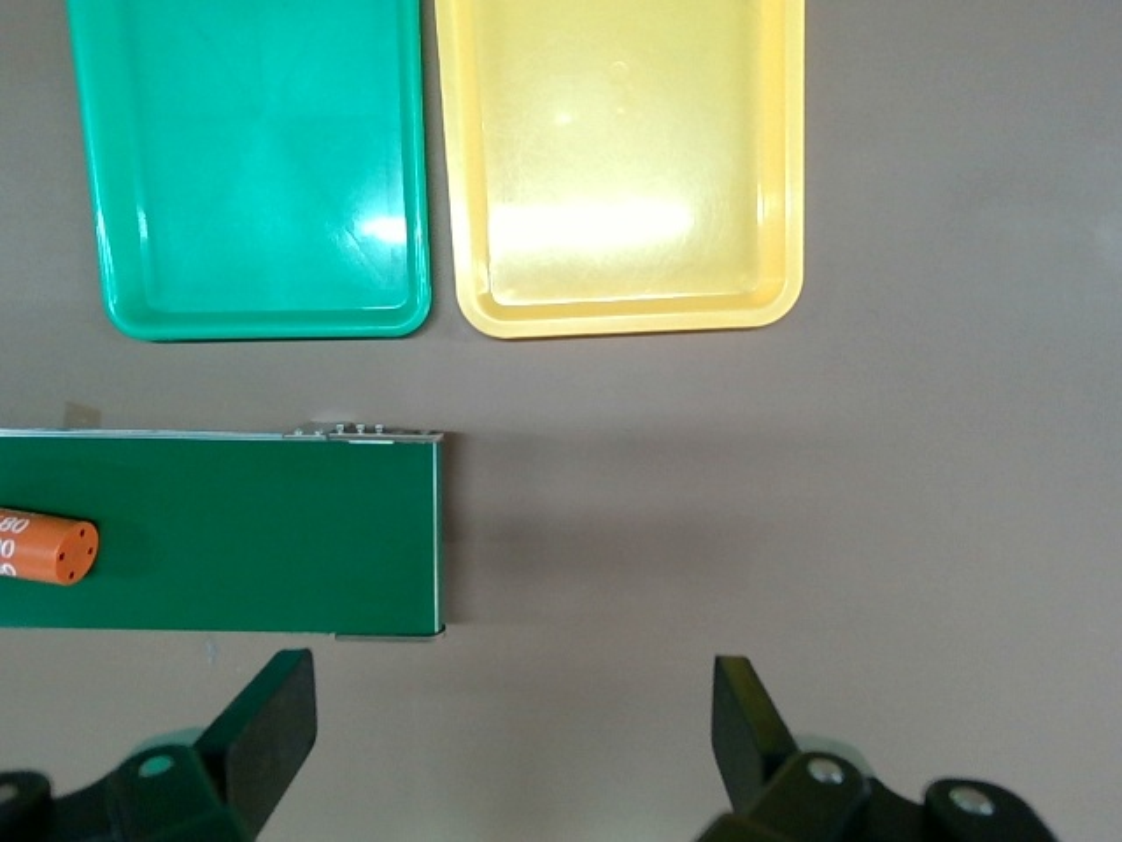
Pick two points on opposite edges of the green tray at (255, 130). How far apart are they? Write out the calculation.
Real span ≈ 25.2 cm
Edges: (88, 171), (422, 164)
Apparent span = √((422 - 88)² + (171 - 164)²) = 334 px
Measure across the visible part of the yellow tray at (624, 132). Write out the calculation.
Real span ≈ 26.7 cm
Edges: (449, 169), (802, 169)
Apparent span = 802 - 449 = 353 px
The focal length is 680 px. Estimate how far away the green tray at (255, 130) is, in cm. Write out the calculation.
Depth = focal length · real span / apparent span = 680 · 25.2 / 334 = 51.3 cm
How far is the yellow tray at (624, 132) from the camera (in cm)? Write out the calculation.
Depth = focal length · real span / apparent span = 680 · 26.7 / 353 = 51.4 cm
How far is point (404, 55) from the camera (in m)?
0.503
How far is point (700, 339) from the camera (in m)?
0.547
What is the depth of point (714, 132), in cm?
52.3
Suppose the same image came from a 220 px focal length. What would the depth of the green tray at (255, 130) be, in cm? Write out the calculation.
Depth = focal length · real span / apparent span = 220 · 25.2 / 334 = 16.6 cm
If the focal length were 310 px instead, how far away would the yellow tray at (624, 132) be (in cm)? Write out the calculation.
Depth = focal length · real span / apparent span = 310 · 26.7 / 353 = 23.4 cm
